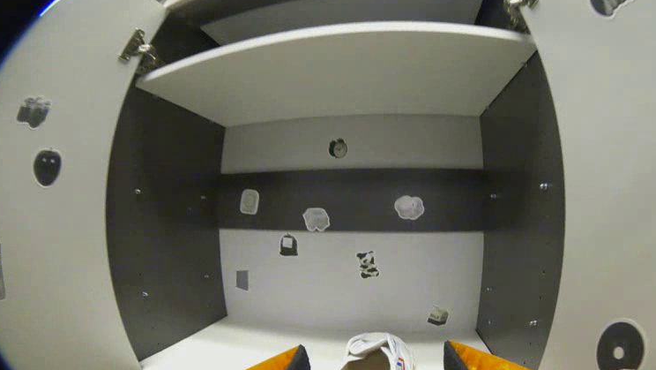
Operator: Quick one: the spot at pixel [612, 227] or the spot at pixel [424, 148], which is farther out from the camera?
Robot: The spot at pixel [424, 148].
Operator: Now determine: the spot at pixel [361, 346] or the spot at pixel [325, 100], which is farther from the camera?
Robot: The spot at pixel [325, 100].
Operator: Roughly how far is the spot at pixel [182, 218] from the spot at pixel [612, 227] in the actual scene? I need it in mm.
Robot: 538 mm.
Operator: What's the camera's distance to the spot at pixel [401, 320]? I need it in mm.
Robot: 456 mm.
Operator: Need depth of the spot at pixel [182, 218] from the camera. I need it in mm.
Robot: 436 mm.
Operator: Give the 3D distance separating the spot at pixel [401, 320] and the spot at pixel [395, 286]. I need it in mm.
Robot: 79 mm.
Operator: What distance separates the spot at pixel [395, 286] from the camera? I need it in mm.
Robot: 467 mm.
